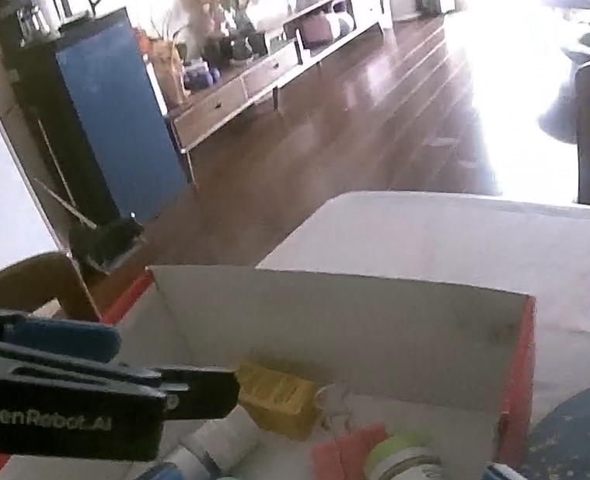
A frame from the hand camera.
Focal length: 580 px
How far does the spot at <192, 176> lie from the point of view of this shot?
A) 18.5 feet
B) 8.5 feet
B
quick q: the spot at <477, 197> farther from cam than the spot at <70, 181>?
A) Yes
B) No
B
Estimate depth: the spot at <541, 197>.
A) 10.6 feet
B) 6.2 feet
B
Tell me the distance from the camera to the spot at <130, 113>.
A) 14.2 feet
B) 7.2 feet
C) 28.2 feet
B
distance from camera to the spot at <481, 261>?
A) 1.6 feet
B) 0.8 feet
A
Find the distance between the spot at <456, 152> and the camera.
A) 12.7 feet
B) 7.5 feet
B
Based on this photo, what's the distance between the spot at <541, 197> and the spot at <192, 176>?
A) 4.8 feet
B) 8.4 feet
C) 14.7 feet
A
